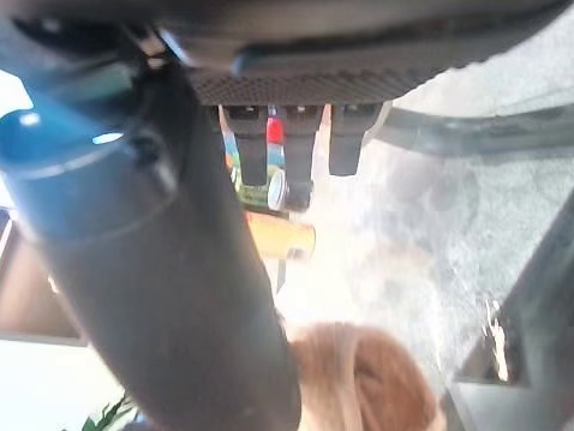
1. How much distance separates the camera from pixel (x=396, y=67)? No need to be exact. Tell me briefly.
The depth is 6 centimeters.
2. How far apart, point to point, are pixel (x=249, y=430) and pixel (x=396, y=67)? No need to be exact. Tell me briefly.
Roughly 10 centimeters in a straight line.
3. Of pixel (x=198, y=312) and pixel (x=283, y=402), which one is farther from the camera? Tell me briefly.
Probably pixel (x=283, y=402).
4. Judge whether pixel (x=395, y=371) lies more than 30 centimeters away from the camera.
no
